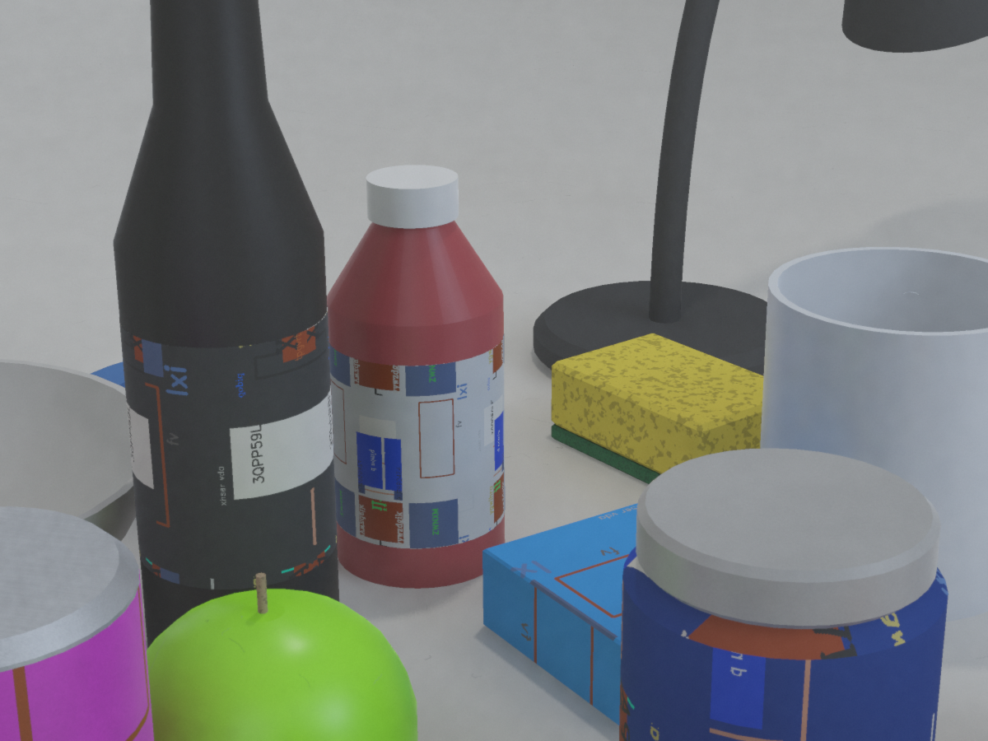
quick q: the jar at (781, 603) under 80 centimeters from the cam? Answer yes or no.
Yes
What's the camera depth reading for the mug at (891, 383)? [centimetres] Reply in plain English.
Close to 56.8 centimeters.
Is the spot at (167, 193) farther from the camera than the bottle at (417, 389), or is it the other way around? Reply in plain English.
The bottle at (417, 389) is the more distant one.
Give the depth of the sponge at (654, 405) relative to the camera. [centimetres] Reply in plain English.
I'd say 68.5 centimeters.
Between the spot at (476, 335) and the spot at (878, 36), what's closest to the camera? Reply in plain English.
Pretty sure it's the spot at (476, 335).
